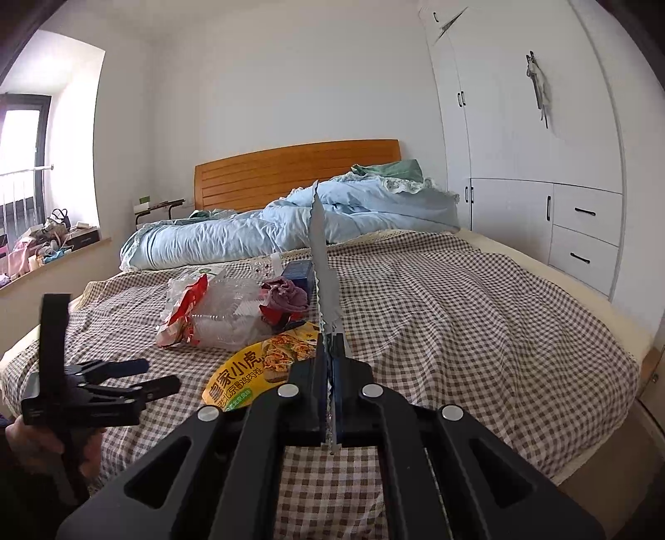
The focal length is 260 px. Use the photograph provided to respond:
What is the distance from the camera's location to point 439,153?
1.922 m

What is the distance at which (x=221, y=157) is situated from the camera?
1891 millimetres

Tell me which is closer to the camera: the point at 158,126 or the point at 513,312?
the point at 513,312

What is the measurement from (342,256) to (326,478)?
0.655 metres

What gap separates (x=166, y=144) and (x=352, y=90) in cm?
175.1

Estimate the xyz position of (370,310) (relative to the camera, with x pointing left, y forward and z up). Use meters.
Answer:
(-0.075, 0.477, -0.066)

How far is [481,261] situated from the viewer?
59.3cm

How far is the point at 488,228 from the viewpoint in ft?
4.864

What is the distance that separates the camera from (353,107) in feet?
5.917

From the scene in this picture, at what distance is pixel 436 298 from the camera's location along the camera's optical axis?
477 mm

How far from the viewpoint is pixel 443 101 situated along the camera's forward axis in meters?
1.684

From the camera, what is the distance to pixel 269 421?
6.1 centimetres

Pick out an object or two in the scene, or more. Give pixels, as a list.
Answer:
- yellow wrapper (258, 370)

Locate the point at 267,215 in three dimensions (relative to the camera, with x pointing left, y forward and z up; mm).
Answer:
(262, 1027, 249)

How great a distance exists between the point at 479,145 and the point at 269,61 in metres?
1.877

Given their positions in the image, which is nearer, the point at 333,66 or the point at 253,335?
the point at 253,335

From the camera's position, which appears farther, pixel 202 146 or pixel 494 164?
pixel 202 146

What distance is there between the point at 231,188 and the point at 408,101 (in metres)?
1.694
